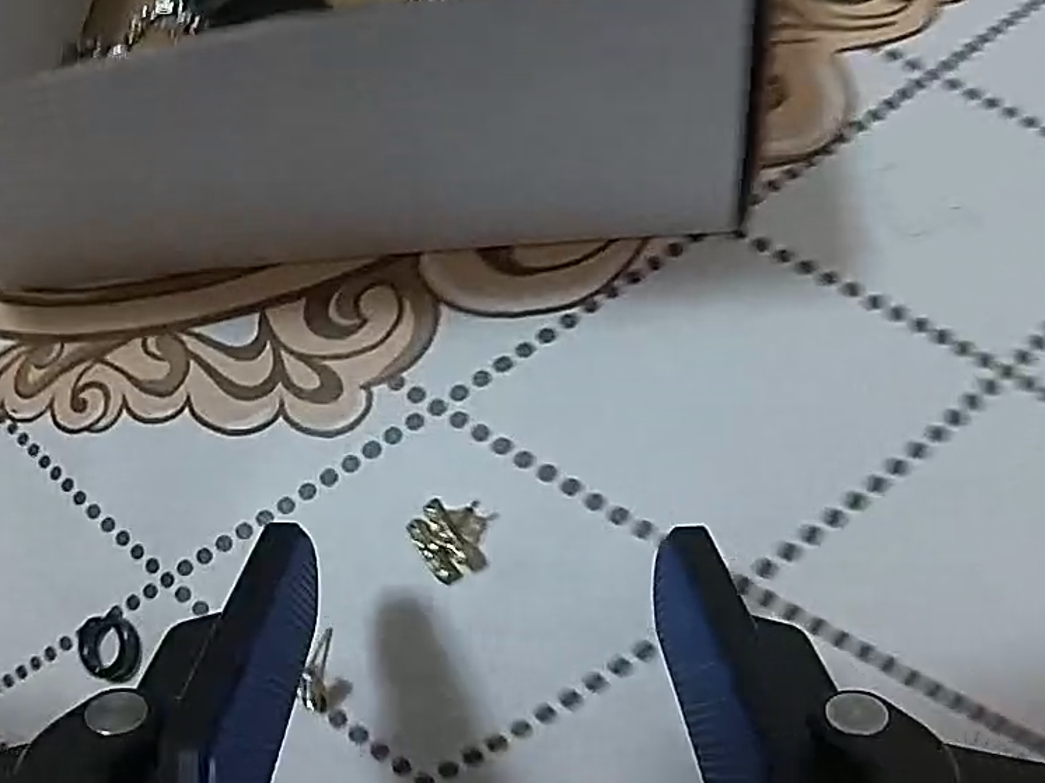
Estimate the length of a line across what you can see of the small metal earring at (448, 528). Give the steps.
Physical size: about 1.5 cm
Edge pixels: (430, 500), (476, 572)
Size in the image = sqrt((476 - 430)^2 + (572 - 500)^2) = 85 px
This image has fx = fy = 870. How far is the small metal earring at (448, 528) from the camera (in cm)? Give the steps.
Distance = focal length * physical size / size in the image = 870 * 1.5 / 85 = 15.4 cm
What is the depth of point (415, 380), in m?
0.157
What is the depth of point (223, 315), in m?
0.171
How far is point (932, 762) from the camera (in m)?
0.065
